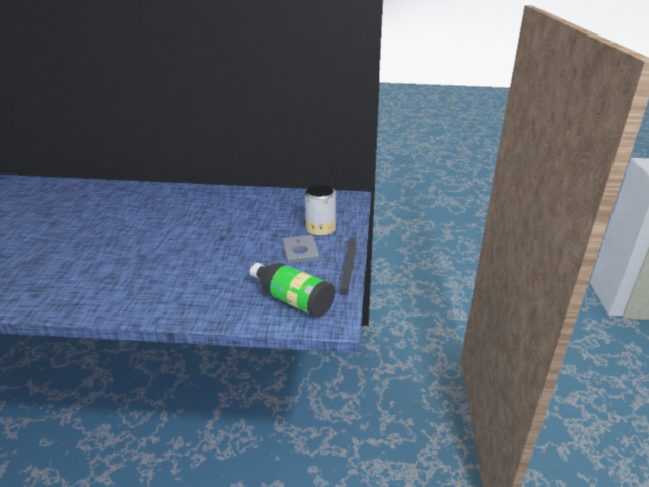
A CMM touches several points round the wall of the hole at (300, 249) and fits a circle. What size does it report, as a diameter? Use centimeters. around 4 centimeters
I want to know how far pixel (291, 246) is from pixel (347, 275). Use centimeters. around 19 centimeters
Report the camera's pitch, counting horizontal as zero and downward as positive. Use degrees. around 31 deg
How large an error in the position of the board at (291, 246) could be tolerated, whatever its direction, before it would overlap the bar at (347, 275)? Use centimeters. around 6 centimeters
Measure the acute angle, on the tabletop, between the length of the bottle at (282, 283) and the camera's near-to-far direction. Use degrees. around 52 deg
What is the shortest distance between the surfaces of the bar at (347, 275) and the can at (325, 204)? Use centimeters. around 6 centimeters
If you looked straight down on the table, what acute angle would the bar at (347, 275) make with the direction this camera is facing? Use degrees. around 9 deg
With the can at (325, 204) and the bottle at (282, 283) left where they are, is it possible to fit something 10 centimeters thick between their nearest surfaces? yep
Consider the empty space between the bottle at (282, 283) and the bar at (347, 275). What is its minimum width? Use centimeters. around 4 centimeters
